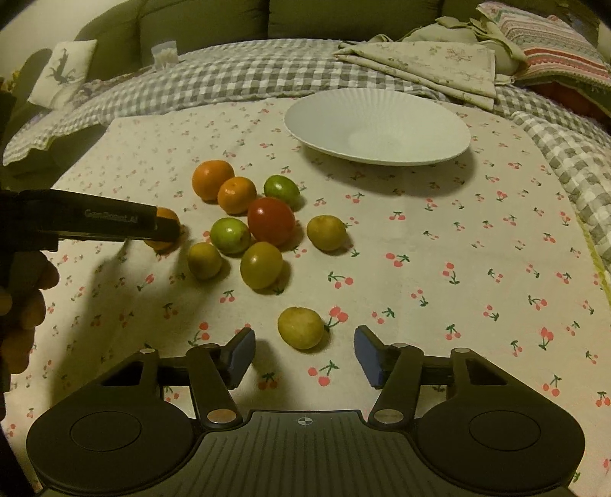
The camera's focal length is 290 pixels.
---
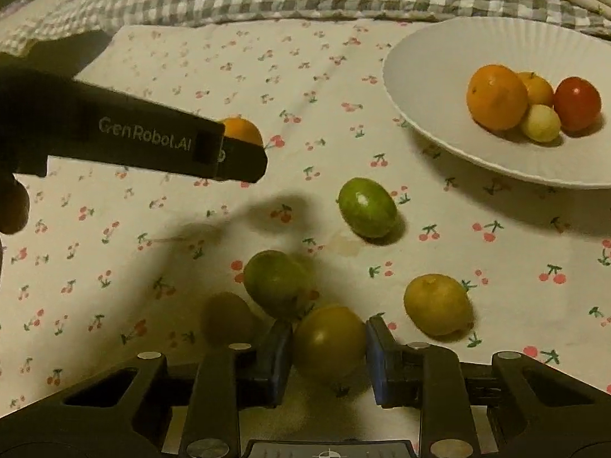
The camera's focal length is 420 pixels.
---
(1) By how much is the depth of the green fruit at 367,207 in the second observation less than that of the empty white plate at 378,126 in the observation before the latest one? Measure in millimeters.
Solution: 119 mm
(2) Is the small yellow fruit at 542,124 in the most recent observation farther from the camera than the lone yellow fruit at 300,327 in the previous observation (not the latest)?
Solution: yep
